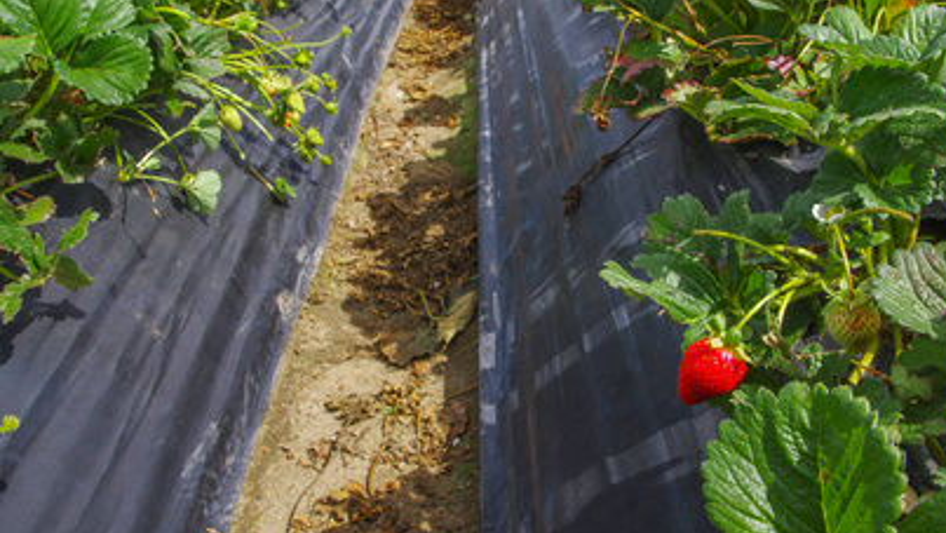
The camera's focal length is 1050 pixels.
**Question:** Length of the straight line joining the green stem at pixel column 761, row 247 and the surface at column 740, row 454?
**Answer:** 0.148 metres.

**Question:** Who's farther from the camera here, the red ripe strawberry at pixel column 707, row 372 or the surface at column 29, row 484?
**Answer:** The surface at column 29, row 484.

**Question:** In this image, which is closer: the green strawberry leaf at pixel column 806, row 484 or the green stem at pixel column 761, row 247?
**Answer:** The green strawberry leaf.

**Question:** Looking at this photo, what's the depth of the surface at column 888, row 146?
**Answer:** 0.539 metres.

**Question:** Is the camera more than 0.9 metres away from the surface at column 822, row 414? (Y/N)
**Answer:** N.

**Question:** Distance of the surface at column 740, row 454 from the lens?
**Answer:** 0.426 metres.

